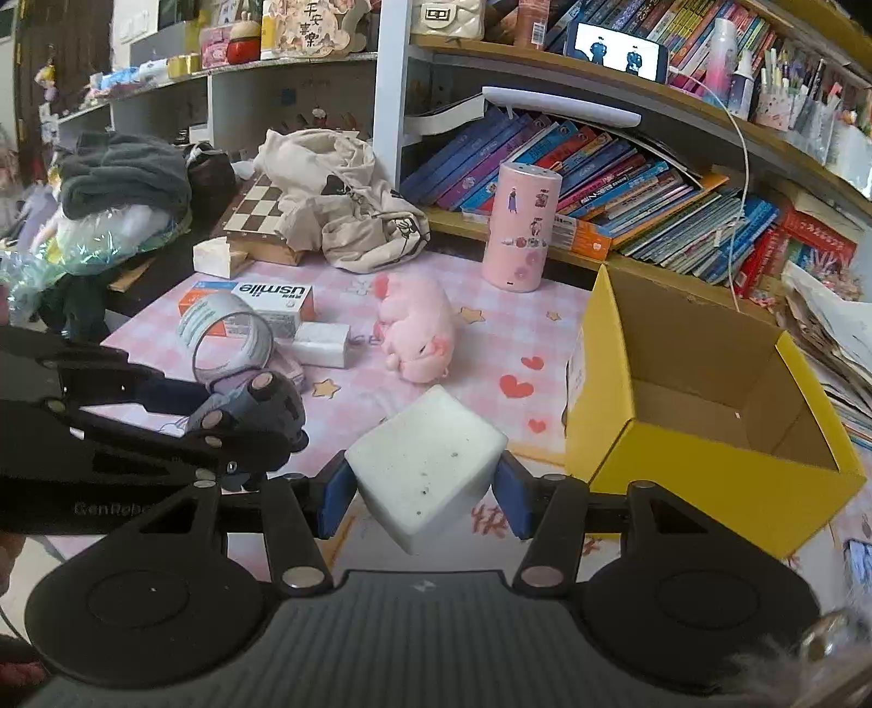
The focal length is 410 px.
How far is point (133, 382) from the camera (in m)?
0.15
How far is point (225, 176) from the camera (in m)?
0.55
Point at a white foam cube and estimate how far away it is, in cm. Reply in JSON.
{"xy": [425, 463], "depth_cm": 12.8}
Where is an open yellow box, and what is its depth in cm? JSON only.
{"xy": [708, 413], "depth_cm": 37.2}
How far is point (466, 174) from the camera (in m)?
0.61
